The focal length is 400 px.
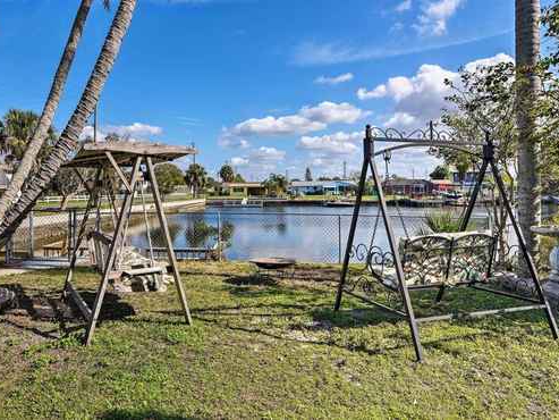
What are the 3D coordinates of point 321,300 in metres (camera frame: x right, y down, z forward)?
(0.54, 1.20, 5.43)

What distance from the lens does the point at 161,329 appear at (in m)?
4.02

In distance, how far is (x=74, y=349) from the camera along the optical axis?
3.43 meters

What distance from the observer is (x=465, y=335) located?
412 centimetres

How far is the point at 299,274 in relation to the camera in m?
7.31

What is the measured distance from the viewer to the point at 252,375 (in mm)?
3074

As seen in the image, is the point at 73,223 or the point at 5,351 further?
the point at 73,223

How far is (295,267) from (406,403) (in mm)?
5122

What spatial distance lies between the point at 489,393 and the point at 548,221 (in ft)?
22.3

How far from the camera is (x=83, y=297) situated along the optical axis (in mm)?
5261

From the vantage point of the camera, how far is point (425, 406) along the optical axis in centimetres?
272

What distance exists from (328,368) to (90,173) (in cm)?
1161

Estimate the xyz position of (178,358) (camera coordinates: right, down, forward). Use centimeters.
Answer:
(-86, 125, 332)

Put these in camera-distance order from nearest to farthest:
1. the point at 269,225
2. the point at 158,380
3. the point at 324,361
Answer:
1. the point at 158,380
2. the point at 324,361
3. the point at 269,225

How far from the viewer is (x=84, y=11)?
5.41 meters

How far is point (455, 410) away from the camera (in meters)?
2.70

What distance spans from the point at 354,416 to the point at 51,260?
25.4 feet

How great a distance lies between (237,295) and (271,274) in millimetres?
1703

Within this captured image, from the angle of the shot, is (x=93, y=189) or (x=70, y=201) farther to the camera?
(x=70, y=201)

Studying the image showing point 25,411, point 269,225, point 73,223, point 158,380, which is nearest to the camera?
point 25,411

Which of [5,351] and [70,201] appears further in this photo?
[70,201]

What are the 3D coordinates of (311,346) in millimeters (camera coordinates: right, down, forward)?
(277, 1248, 3723)

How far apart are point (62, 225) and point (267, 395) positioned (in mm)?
15483
